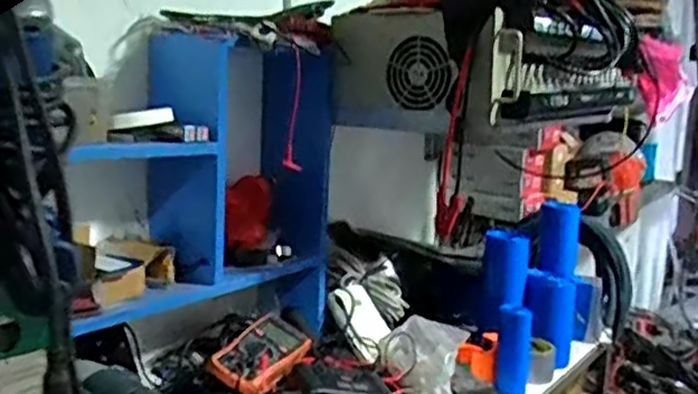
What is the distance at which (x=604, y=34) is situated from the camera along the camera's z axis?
125.1cm

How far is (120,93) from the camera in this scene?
44.19 inches

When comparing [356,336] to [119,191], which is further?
[356,336]

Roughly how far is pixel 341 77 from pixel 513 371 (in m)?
0.61

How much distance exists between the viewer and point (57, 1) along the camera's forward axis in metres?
1.07

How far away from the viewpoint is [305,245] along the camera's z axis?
4.212 ft

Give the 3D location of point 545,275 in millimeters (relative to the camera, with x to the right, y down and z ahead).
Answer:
(395, 159, 1465)

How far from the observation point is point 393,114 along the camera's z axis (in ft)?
4.27

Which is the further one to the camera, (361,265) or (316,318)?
(361,265)

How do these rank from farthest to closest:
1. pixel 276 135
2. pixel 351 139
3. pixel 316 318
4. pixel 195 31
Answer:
pixel 351 139, pixel 316 318, pixel 276 135, pixel 195 31

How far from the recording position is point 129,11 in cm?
110.2

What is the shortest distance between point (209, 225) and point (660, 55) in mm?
1313

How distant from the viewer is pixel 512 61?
3.616 ft

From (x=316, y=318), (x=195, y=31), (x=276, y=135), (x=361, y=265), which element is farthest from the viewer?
(x=361, y=265)

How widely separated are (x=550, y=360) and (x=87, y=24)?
39.77 inches

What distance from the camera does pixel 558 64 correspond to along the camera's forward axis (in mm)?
1230

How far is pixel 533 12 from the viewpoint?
3.629 ft

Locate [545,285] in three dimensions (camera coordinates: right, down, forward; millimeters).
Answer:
(385, 175, 1431)

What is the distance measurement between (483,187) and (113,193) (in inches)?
39.88

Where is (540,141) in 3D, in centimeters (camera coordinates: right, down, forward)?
(49.0, -14.1, 186.2)

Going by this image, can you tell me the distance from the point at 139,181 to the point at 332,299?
0.42 metres

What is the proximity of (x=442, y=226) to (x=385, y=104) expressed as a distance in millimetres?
257

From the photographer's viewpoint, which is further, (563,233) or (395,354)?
(563,233)
